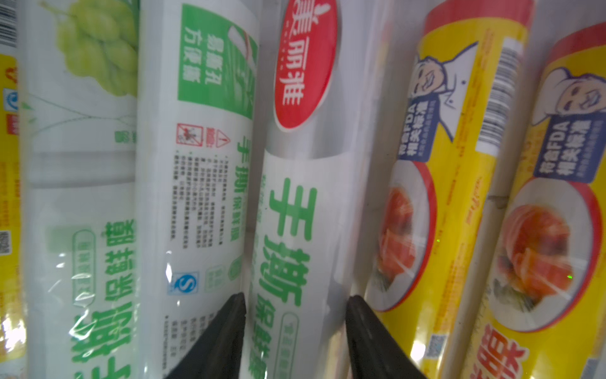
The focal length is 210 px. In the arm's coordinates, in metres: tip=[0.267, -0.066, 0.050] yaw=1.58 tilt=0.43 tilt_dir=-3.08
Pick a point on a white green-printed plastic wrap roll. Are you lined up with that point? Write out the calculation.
White green-printed plastic wrap roll: at (199, 36)
Going straight down, the gripper lands at: (299, 307)
Error right in the image ≈ -0.035 m
Error up in the image ≈ 0.102 m
Image right, in the arm's axes = (cos(yaw), sin(yaw)) = (cos(1.58), sin(1.58)) = (-0.009, 1.000)
Image up, in the arm's axes = (-sin(yaw), cos(yaw)) = (-1.000, -0.009)
Move = error right × image right + error up × image up = -0.035 × (-0.009, 1.000) + 0.102 × (-1.000, -0.009) = (-0.102, -0.036) m
New position = tip + move = (0.267, -0.066) + (-0.102, -0.036) = (0.165, -0.102) m
Length of the move = √((-0.102)² + (-0.036)²) = 0.108 m
Lined up (within 0.02 m)? 0.108 ≥ 0.02, so no
